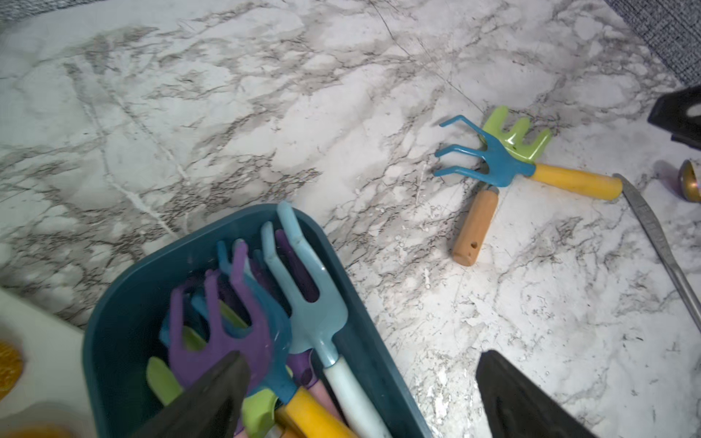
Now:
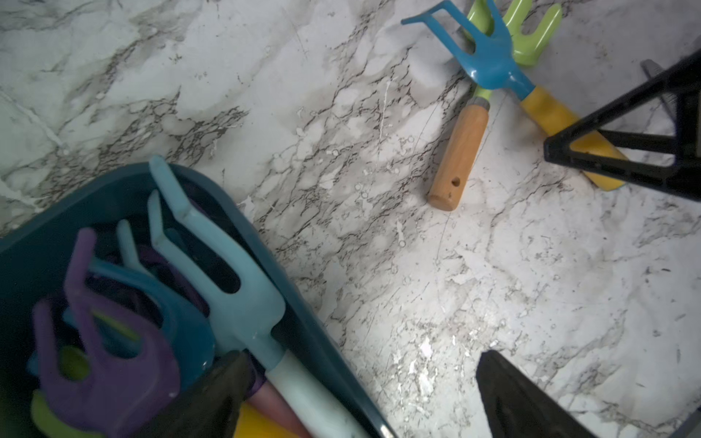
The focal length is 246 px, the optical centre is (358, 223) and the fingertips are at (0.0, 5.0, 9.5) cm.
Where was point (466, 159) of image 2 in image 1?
[482, 228]
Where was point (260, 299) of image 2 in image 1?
[331, 310]
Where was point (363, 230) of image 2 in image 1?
[398, 271]
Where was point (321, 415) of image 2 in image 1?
[362, 411]
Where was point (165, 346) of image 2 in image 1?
[264, 333]
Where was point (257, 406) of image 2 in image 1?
[313, 396]
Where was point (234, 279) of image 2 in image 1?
[314, 293]
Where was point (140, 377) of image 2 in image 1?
[245, 353]
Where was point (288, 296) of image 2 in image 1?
[354, 310]
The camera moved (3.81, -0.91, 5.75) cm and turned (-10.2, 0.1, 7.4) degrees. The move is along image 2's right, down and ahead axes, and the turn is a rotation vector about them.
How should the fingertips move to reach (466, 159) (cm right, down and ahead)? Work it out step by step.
Same point in image 1: (482, 228)
Lens distortion: small
Corrected for the turn = (482, 228) rotated by (10.2, -0.1, -7.4) degrees = (480, 168)
Parallax in x = 480 - 466 = 14 px
Pixels from centre = 480 - 358 = 122 px
Depth = (focal length · move right - pixels from centre · move ahead) / parallax = (246 · 3.81 - 122 · 5.75) / 14 = (937.26 - 701.5) / 14 = 235.76 / 14 = 16.8 cm
Right of the camera ≈ 7.4 cm
Down from the camera ≈ -4.1 cm
Offset = (right, down, depth) - fingertips = (7.4, -4.1, 16.8) - (0.0, 5.0, 9.5) = (7.4, -9.1, 7.3) cm
Between the fingers? no
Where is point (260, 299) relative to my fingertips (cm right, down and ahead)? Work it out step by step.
Same point in image 1: (331, 310)
Lens distortion: small
Corrected for the turn = (331, 310) rotated by (10.2, -0.1, -7.4) degrees = (340, 266)
Parallax in x = 340 - 260 = 80 px
Pixels from centre = 340 - 358 = -18 px
Depth = (focal length · move right - pixels from centre · move ahead) / parallax = (246 · 3.81 - (-18) · 5.75) / 80 = (937.26 - (-103.5)) / 80 = 1040.76 / 80 = 13.0 cm
Right of the camera ≈ -5.2 cm
Down from the camera ≈ 3.8 cm
Offset = (right, down, depth) - fingertips = (-5.2, 3.8, 13.0) - (0.0, 5.0, 9.5) = (-5.2, -1.2, 3.5) cm
Between the fingers? no
